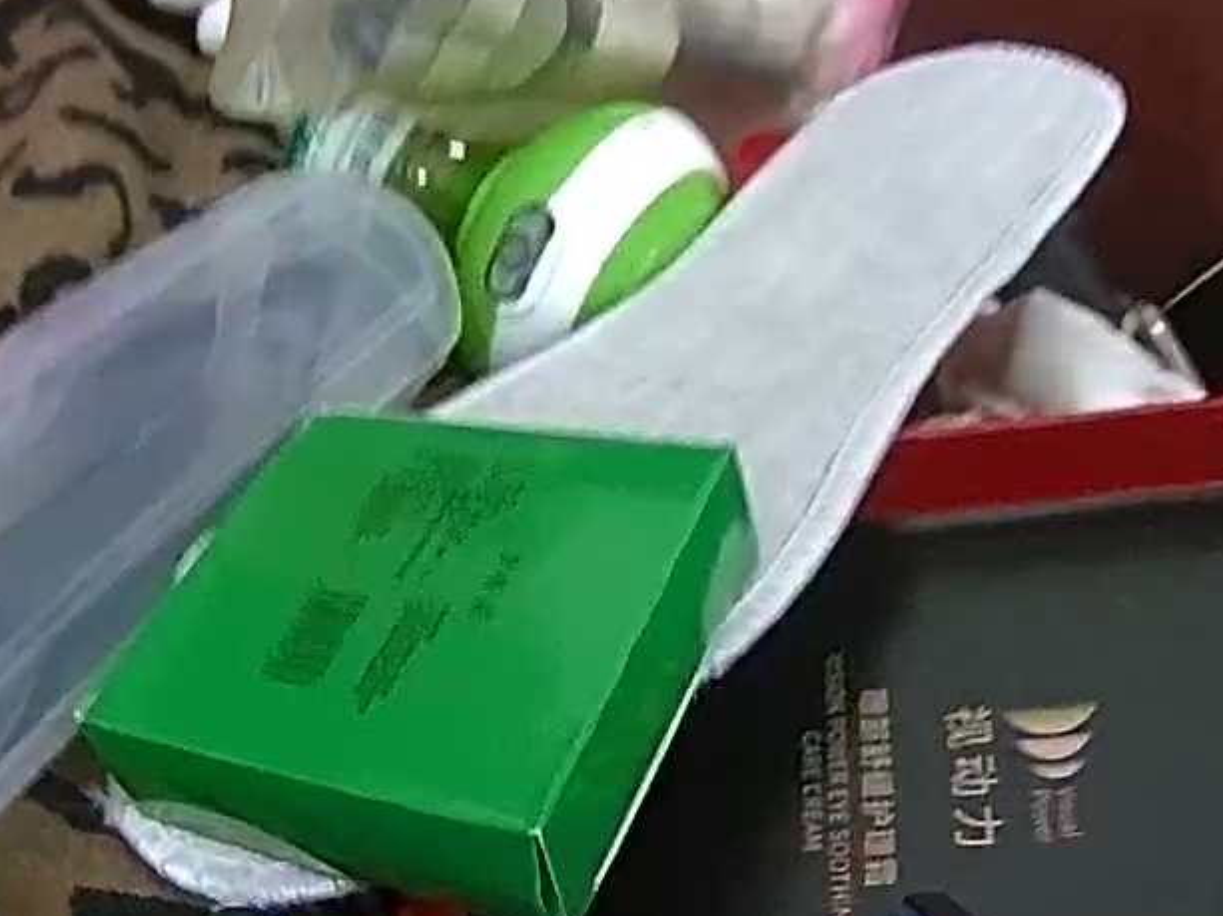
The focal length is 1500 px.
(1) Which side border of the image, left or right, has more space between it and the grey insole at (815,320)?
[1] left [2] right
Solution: 1
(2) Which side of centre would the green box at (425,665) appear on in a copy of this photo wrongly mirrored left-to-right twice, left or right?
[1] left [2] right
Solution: 1
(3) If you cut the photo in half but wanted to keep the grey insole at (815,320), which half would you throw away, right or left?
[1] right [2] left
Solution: 2
